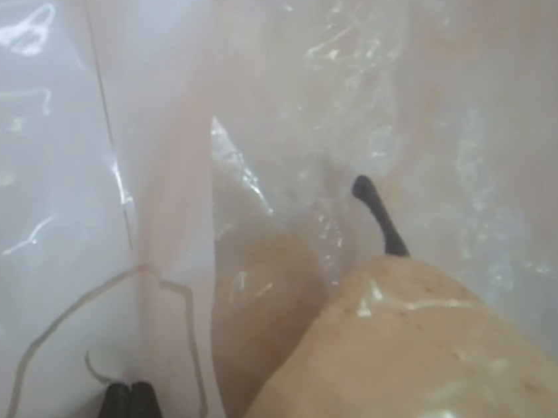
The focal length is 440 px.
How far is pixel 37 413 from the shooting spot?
0.274 feet

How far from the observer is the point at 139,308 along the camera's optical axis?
9.5cm

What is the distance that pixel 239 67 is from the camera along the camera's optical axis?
93 millimetres

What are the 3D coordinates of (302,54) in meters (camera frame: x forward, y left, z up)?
(0.105, -0.005, 0.033)

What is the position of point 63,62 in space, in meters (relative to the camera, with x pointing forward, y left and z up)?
(0.066, 0.035, 0.023)

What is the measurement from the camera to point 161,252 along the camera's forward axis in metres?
0.10

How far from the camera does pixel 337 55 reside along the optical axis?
0.371 ft

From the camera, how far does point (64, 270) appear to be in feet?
0.27

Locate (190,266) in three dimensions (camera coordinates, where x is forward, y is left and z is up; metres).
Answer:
(0.100, 0.020, -0.012)

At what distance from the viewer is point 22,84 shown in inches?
2.48

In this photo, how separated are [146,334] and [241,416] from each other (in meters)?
0.04

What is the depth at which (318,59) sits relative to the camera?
109mm

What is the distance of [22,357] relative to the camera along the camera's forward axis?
0.08 metres
